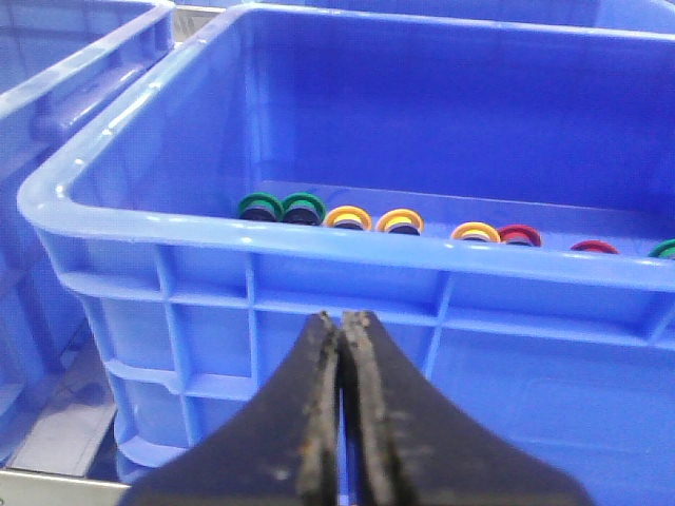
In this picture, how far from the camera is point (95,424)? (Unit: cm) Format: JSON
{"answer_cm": 27}
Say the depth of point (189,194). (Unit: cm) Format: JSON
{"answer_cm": 31}
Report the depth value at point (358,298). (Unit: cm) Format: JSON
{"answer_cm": 18}
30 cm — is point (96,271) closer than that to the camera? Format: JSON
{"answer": true}
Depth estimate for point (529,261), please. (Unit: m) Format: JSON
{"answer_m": 0.16}
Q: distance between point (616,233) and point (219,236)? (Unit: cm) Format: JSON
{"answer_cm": 41}
